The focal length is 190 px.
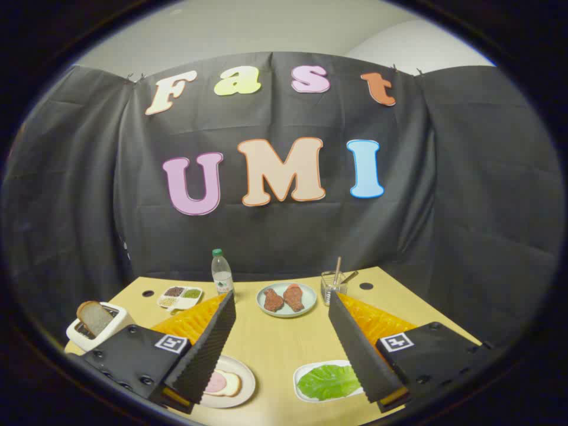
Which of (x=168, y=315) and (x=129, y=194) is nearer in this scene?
(x=168, y=315)

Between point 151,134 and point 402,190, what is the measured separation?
4.286 ft

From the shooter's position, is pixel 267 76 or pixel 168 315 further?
pixel 267 76

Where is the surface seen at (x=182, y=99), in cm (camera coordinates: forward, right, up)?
(73.5, -52.7, 67.9)

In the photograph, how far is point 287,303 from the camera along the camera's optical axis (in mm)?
587

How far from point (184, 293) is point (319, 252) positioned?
62.1 cm

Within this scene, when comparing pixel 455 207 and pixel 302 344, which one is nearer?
pixel 302 344

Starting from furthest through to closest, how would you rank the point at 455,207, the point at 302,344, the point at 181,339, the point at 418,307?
the point at 455,207
the point at 418,307
the point at 302,344
the point at 181,339

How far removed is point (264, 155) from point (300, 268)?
609 millimetres

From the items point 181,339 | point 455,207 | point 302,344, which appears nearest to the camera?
point 181,339

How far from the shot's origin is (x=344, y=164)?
822 millimetres

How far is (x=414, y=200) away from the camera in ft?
2.783

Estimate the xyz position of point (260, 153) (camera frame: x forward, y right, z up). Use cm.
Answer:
(78.9, -10.3, 29.1)

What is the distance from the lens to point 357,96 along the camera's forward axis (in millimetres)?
773

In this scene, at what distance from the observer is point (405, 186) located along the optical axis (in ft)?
2.681

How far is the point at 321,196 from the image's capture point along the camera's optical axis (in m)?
0.830

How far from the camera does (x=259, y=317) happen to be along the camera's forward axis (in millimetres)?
522

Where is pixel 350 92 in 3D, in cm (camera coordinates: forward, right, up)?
(76.8, 33.4, 72.0)

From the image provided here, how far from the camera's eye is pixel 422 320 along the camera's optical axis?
0.382 metres

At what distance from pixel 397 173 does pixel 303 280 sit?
73.5 centimetres

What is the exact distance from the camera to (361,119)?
0.792m

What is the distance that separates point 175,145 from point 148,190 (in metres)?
0.277

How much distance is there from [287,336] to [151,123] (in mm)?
1210
